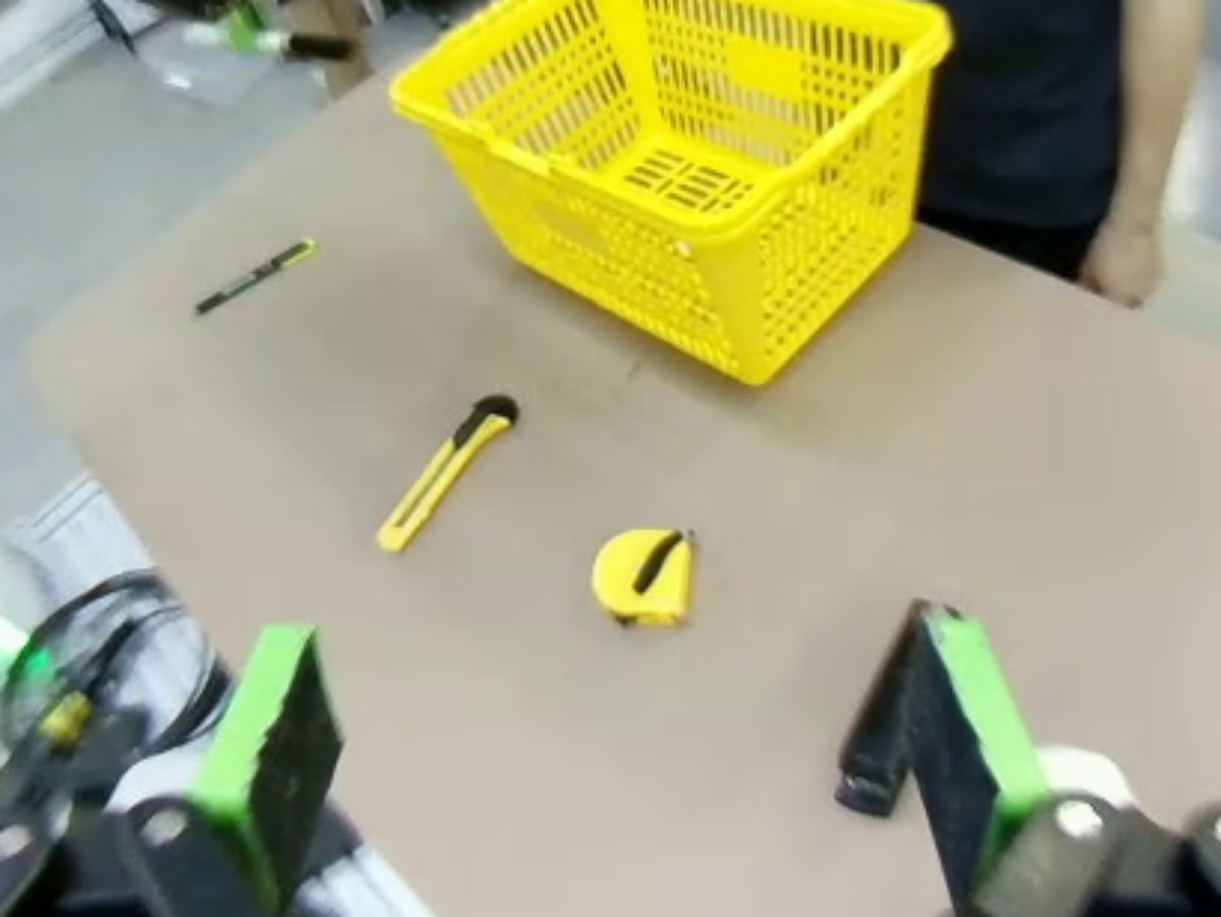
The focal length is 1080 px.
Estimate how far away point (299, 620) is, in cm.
70.7
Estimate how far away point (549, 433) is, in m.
0.77
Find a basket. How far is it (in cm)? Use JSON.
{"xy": [680, 132], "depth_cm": 96.0}
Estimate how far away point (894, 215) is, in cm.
75.5
